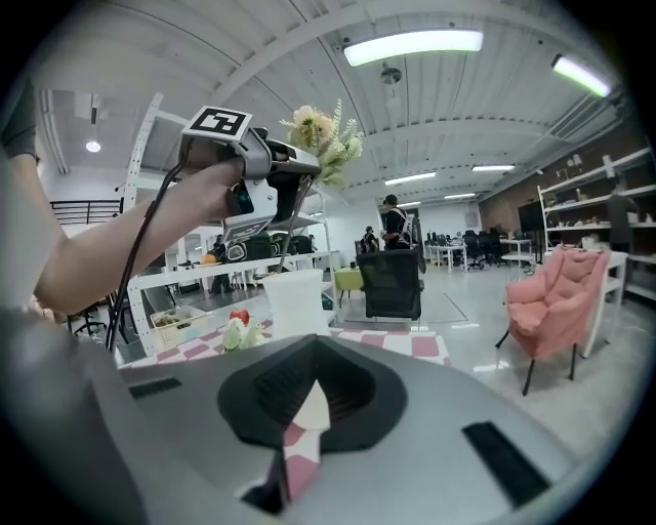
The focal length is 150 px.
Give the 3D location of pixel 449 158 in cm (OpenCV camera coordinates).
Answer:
(305.6, -243.2, 260.7)

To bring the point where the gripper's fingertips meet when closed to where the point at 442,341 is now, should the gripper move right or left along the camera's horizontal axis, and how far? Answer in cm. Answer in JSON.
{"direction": "right", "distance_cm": 31.6}

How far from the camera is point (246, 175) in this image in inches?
5.52

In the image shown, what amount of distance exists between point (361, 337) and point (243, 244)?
1.00m

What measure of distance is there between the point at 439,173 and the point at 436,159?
0.96 metres

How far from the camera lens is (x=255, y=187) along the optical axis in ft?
0.49

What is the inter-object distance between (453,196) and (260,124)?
6215mm

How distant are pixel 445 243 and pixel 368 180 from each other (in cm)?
312.0

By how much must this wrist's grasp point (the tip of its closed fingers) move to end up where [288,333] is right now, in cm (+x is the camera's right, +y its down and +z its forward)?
(-3.0, 3.2, 6.3)

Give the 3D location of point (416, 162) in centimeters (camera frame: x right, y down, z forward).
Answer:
(231.4, -236.7, 297.4)

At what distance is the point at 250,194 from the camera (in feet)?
0.47

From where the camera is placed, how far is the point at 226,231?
0.14 metres

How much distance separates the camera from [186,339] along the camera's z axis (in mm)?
517

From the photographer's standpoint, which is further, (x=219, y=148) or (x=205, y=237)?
(x=205, y=237)

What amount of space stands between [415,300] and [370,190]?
4337mm

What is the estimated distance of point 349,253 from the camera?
5.33 m

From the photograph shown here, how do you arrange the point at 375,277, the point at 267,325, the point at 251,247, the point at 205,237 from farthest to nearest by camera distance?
the point at 205,237, the point at 375,277, the point at 251,247, the point at 267,325

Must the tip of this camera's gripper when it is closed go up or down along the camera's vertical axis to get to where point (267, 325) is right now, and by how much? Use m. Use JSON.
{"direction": "down", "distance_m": 0.205}

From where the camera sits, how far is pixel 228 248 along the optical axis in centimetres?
111.4

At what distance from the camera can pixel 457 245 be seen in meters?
3.60

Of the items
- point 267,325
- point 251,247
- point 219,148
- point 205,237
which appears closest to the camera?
point 219,148

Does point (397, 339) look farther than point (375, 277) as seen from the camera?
No

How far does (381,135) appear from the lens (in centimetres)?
205.4

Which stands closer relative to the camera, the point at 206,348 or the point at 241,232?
the point at 241,232

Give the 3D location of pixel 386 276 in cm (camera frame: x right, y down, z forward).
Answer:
(54.0, 12.0, 118.3)

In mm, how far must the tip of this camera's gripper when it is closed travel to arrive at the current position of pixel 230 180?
171

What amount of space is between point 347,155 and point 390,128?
2.83 metres
